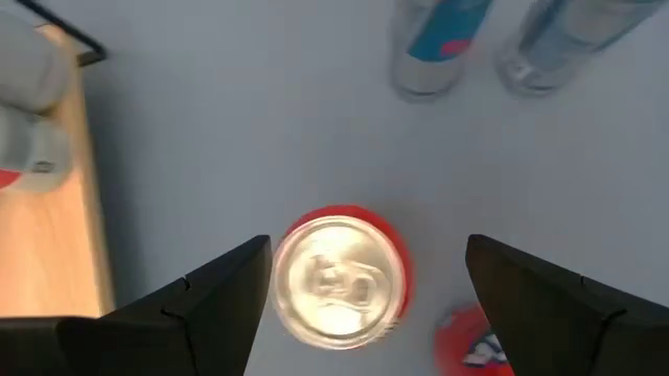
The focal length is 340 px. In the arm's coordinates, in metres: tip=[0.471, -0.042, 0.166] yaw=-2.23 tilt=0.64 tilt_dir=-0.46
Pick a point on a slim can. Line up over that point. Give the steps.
Slim can: pixel (342, 282)
Where the gripper would land: (372, 257)
Offset right in the image ≈ -0.013 m
Offset up in the image ≈ -0.010 m
Image right, in the arm's axes = (cos(yaw), sin(yaw)) = (cos(-2.23), sin(-2.23)) = (-0.612, -0.790)
Image up, in the arm's axes = (-sin(yaw), cos(yaw)) = (0.790, -0.612)
Move = offset right * image right + offset up * image up = -0.013 * (-0.612, -0.790) + (-0.010) * (0.790, -0.612) = (0.000, 0.016) m
Goal = tip + move = (0.471, -0.042) + (0.000, 0.016) = (0.471, -0.026) m
Length of the move = sqrt(0.000^2 + 0.016^2) = 0.016 m
Lined up already (within 0.02 m)? 0.016 < 0.02, so yes
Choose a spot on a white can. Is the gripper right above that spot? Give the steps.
White can: pixel (33, 62)
Where the gripper would land: (372, 257)
Offset right in the image ≈ -0.226 m
Offset up in the image ≈ 0.133 m
Image right, in the arm's axes = (cos(yaw), sin(yaw)) = (cos(-2.23), sin(-2.23)) = (-0.612, -0.790)
Image up, in the arm's axes = (-sin(yaw), cos(yaw)) = (0.790, -0.612)
Move = offset right * image right + offset up * image up = -0.226 * (-0.612, -0.790) + 0.133 * (0.790, -0.612) = (0.243, 0.097) m
Goal = tip + move = (0.471, -0.042) + (0.243, 0.097) = (0.714, 0.055) m
Length of the move = sqrt(0.243^2 + 0.097^2) = 0.262 m
Lined up (within 0.02 m)? 0.262 >= 0.02, so no
